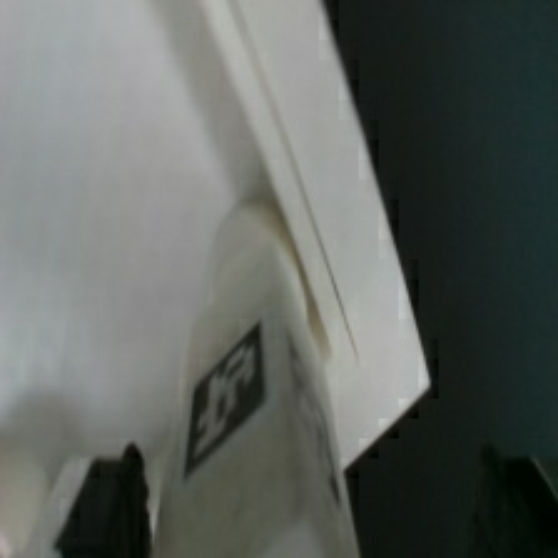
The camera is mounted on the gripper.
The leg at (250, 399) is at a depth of 0.081 metres.
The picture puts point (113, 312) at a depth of 0.151 metres.
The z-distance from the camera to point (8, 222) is 0.140 metres.
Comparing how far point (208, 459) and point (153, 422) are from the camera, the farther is point (153, 422).
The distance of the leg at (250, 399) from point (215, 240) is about 0.074 metres.
